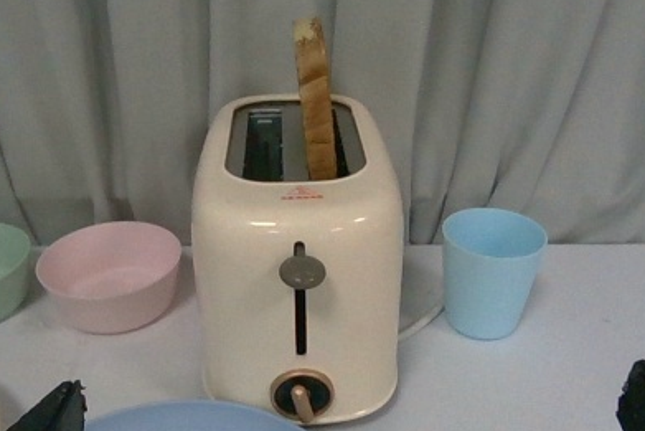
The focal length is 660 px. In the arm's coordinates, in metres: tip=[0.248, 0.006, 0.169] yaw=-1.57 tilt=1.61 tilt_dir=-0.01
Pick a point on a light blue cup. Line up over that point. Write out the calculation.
Light blue cup: at (487, 261)
Spot straight below the gripper: below the picture
Gap right in the picture ~ 0.140 m
Gap up in the picture ~ 0.326 m
Picture right, in the arm's axes = (cos(yaw), sin(yaw)) = (cos(-1.57), sin(-1.57)) = (0.001, -1.000)
Picture up, in the arm's axes = (-sin(yaw), cos(yaw)) = (1.000, 0.001)
Move = gap right * picture right + gap up * picture up = 0.140 * (0.001, -1.000) + 0.326 * (1.000, 0.001) = (0.326, -0.140) m
Target = tip + move = (0.248, 0.006) + (0.326, -0.140) = (0.574, -0.134) m
Length of the move = sqrt(0.326**2 + (-0.140)**2) = 0.355 m
Lined up before moving (within 0.02 m)? 0.355 >= 0.02, so no
